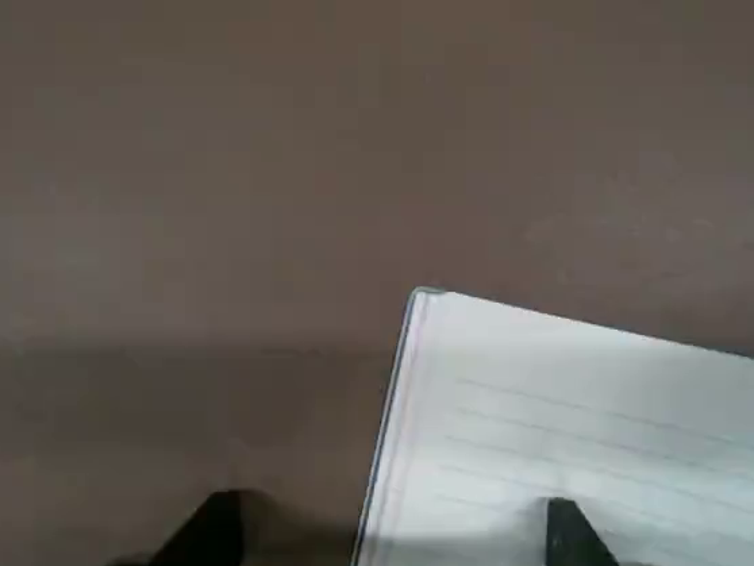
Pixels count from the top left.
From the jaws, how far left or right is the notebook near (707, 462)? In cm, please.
Right: 8.3 cm.
